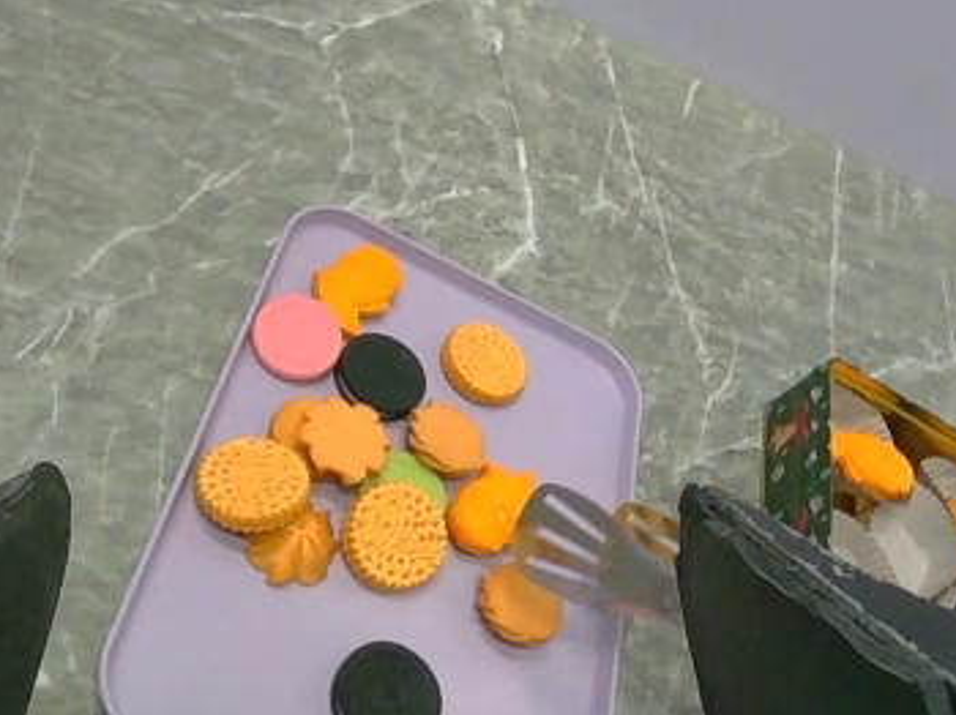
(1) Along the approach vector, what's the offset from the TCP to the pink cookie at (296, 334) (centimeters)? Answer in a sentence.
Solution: The along-axis distance from the fingertips to the pink cookie at (296, 334) works out to 26.4 centimeters.
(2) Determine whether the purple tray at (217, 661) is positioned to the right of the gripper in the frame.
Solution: No
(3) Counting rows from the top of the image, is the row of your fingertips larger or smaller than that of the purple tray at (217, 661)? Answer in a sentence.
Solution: The row number is smaller for the fingertips.
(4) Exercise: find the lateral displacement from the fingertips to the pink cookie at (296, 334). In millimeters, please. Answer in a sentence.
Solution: The left/right gap between the gripper fingers and the pink cookie at (296, 334) measures 53 millimeters left.
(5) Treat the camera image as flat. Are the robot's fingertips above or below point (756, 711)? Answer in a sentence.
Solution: In the camera image, the robot's fingertips are above point (756, 711).
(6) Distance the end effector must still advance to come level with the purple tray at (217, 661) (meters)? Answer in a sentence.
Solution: The remaining forward travel before the fingers are even with the purple tray at (217, 661) is 0.100 meters.
